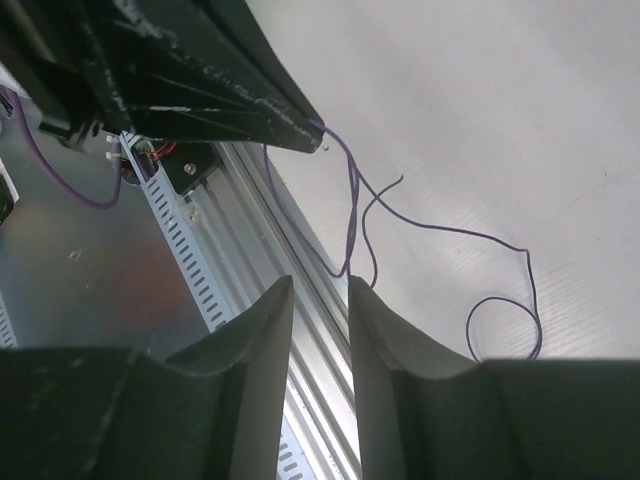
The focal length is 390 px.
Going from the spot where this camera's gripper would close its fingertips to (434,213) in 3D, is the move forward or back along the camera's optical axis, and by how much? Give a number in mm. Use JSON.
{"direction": "forward", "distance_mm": 195}

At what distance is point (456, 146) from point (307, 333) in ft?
0.731

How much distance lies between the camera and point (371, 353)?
0.082 m

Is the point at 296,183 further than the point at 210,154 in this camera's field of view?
No

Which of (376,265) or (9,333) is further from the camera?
(9,333)

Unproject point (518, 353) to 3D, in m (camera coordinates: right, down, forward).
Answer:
(0.158, 0.087, 0.311)

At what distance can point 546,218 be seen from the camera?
30.8 centimetres

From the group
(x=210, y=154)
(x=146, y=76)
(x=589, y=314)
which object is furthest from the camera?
(x=210, y=154)

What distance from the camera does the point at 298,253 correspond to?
0.397 meters

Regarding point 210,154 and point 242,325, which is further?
point 210,154

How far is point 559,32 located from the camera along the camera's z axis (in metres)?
0.311

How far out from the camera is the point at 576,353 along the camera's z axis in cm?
29.5

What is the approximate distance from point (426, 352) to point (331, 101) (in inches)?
13.90

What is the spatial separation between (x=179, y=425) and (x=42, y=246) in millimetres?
659

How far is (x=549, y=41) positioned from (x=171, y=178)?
0.400 m

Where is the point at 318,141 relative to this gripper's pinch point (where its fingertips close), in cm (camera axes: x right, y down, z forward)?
(0.0, -6.4, 2.6)

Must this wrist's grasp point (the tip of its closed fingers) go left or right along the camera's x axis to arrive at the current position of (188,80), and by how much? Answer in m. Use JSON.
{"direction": "left", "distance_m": 0.048}

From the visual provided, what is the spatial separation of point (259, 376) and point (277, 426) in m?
0.036

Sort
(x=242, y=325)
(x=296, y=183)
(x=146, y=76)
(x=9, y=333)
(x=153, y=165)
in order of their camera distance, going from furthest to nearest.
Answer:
(x=9, y=333) > (x=153, y=165) > (x=296, y=183) > (x=146, y=76) > (x=242, y=325)

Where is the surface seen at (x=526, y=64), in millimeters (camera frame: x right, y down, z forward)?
(170, -150, 320)

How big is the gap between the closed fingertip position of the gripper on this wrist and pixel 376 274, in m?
0.220

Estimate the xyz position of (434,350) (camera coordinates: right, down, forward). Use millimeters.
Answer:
(24, 22, 81)

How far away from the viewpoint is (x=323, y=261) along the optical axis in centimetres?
38.6

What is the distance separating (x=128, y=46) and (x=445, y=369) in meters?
0.135

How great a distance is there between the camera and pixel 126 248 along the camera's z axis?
0.497m

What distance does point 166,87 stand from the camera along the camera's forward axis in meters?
0.146

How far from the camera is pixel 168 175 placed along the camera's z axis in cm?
46.1
